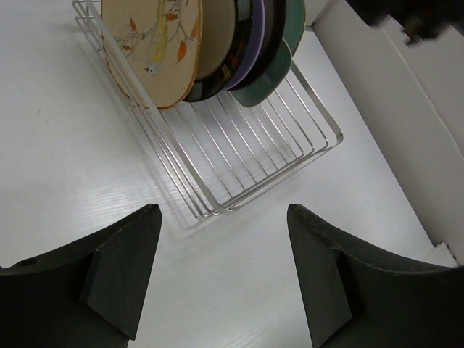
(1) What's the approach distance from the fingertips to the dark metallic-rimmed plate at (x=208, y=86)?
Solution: 0.278 m
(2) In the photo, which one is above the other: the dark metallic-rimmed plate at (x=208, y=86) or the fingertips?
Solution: the dark metallic-rimmed plate at (x=208, y=86)
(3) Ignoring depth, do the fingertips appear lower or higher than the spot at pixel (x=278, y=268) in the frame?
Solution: higher
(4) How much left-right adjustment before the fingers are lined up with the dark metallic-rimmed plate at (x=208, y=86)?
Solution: 0.030 m to the left
